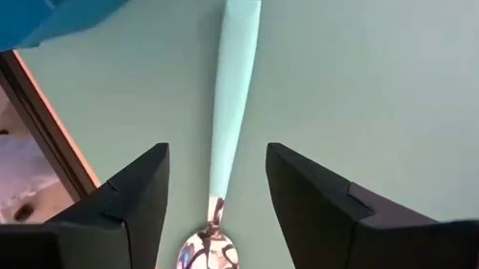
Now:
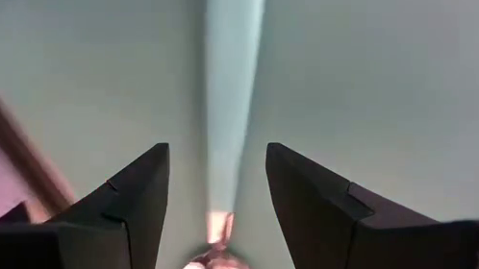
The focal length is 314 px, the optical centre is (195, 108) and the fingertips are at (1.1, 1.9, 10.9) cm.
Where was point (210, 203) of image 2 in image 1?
[209, 190]
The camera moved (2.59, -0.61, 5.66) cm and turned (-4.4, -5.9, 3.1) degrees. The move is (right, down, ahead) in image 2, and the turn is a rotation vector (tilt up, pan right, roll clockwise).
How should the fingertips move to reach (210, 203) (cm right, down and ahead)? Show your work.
In image 1: (209, 190)
Lens distortion: small
Corrected for the turn = (209, 190) rotated by (4.4, 5.9, -3.1) degrees = (245, 164)
Disparity in y = 164 − 203 = -39 px
Pixels from centre = 164 − 108 = 56 px
Depth = (focal length × move down − pixels from centre × move ahead) / disparity = (314 × (-0.61) − 56 × 5.66) / (-39) = (-191.54 − 316.96) / (-39) = -508.5 / (-39) = 13.0 cm
Right of the camera = (x − centre x) × depth / focal length = (210 − 195) × 13.0 / 314 = 0.6 cm
Down from the camera = (y − centre y) × depth / focal length = (203 − 108) × 13.0 / 314 = 3.9 cm
Offset = (right, down, depth) − fingertips = (0.6, 3.9, 13.0) − (1.1, 1.9, 10.9) = (-0.5, 2.0, 2.1) cm
Between the fingers? no
